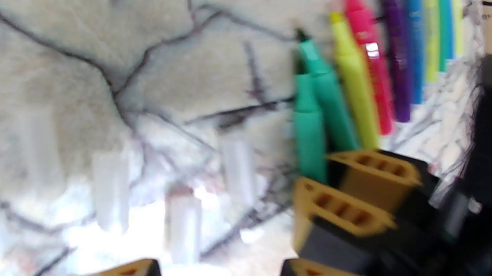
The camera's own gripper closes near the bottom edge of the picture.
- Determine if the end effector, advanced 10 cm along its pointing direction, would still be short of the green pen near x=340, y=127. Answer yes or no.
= no
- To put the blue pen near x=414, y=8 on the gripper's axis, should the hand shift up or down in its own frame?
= up
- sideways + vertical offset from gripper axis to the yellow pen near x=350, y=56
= right by 8.3 cm, up by 4.8 cm
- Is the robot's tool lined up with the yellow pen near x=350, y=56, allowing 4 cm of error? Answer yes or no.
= no
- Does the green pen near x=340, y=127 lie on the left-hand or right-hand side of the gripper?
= right
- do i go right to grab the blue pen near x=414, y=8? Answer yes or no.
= yes
